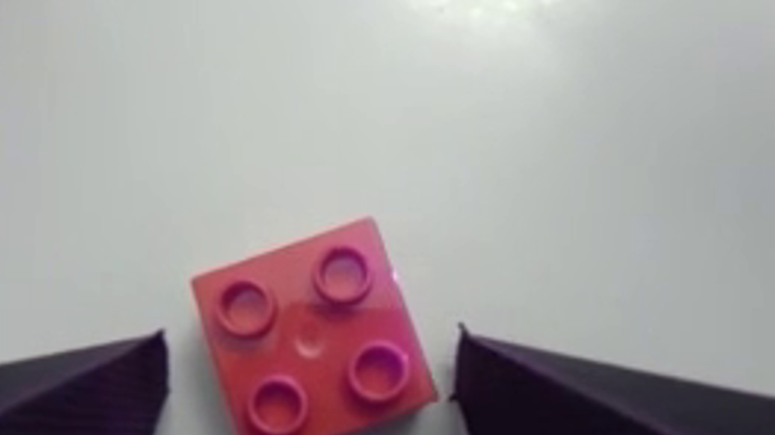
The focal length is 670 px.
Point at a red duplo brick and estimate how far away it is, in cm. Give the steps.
Position in the image: (315, 335)
Edges: (214, 376), (406, 309)
Span in the image = sqrt((406 - 214)^2 + (376 - 309)^2) = 203 px
Physical span: about 3.2 cm
Distance = focal length * physical span / span in the image = 670 * 3.2 / 203 = 10.6 cm
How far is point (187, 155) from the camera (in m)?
0.13
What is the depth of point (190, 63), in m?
0.14
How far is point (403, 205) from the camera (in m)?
0.13
